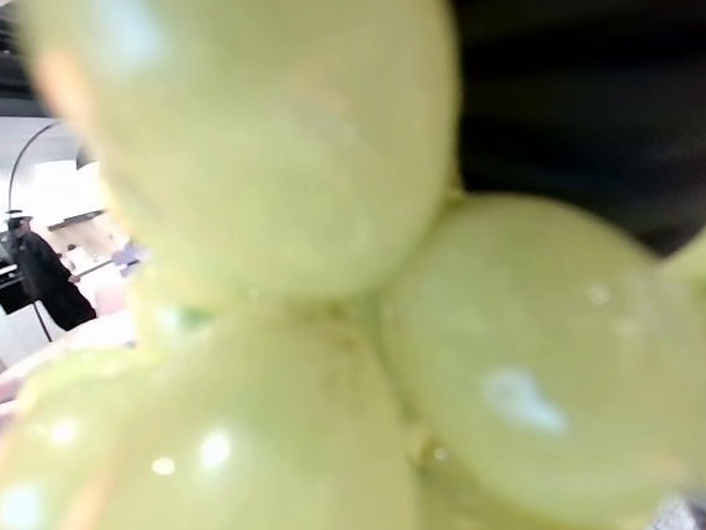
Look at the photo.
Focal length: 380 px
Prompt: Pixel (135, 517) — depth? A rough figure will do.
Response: about 7 centimetres

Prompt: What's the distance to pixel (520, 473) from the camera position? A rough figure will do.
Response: about 7 centimetres

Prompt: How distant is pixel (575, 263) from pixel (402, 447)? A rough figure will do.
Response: about 4 centimetres

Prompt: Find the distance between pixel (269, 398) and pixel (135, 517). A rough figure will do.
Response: about 4 centimetres

